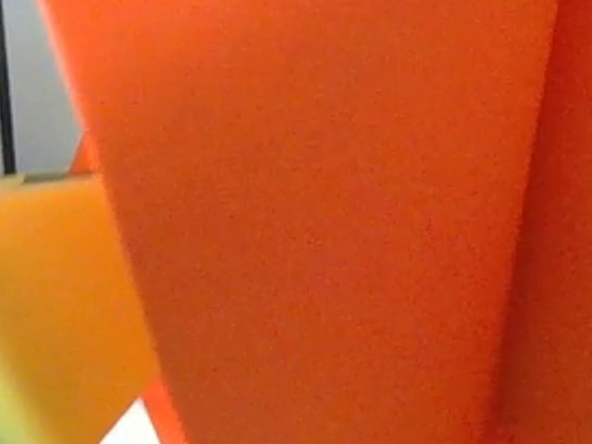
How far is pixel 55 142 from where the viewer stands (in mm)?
151

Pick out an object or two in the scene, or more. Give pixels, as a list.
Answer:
- creased paper plane [366,181]

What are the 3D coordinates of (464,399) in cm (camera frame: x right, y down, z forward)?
(1.9, 2.0, 9.6)

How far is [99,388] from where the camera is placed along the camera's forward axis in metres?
0.096

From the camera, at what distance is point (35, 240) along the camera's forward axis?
0.096 meters

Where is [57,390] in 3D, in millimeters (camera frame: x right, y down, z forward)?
(-25, 18, 94)

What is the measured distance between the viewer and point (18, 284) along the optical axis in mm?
94

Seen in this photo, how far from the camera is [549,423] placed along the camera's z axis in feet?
0.323

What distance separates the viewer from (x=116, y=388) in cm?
9.8

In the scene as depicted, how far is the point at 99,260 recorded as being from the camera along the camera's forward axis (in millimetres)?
100

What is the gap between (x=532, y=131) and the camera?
0.093 meters
